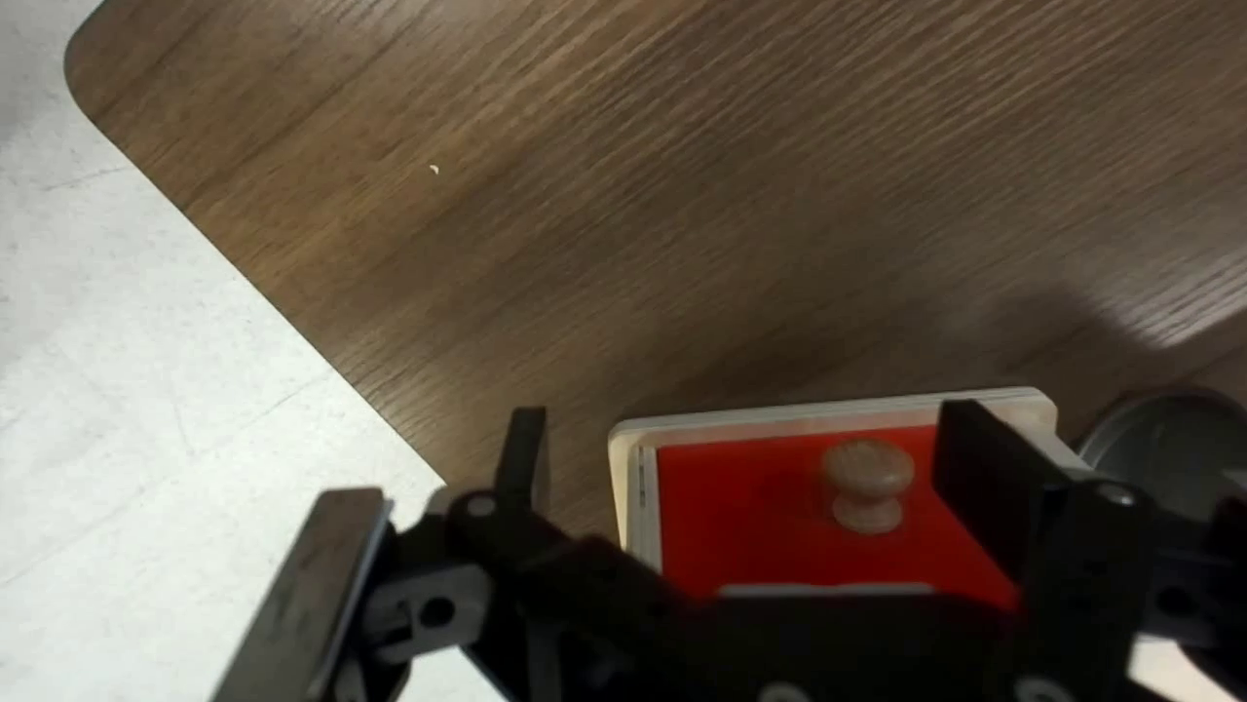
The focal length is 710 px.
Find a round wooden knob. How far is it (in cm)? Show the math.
Pixel: (868, 464)
Edges: (869, 439), (869, 533)
Size in pixels = 533 - 439 = 94 px
Physical size ≈ 2.5 cm
Depth = focal length * physical size / size in pixels = 710 * 2.5 / 94 = 18.9 cm
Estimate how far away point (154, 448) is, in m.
1.153
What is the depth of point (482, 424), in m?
0.260
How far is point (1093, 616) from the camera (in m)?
0.080
